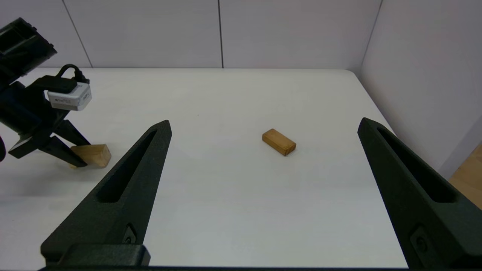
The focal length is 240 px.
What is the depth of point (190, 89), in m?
0.613
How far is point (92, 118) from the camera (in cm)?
52.1
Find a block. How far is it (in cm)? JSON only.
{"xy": [276, 140], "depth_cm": 43.8}
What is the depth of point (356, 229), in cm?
31.8
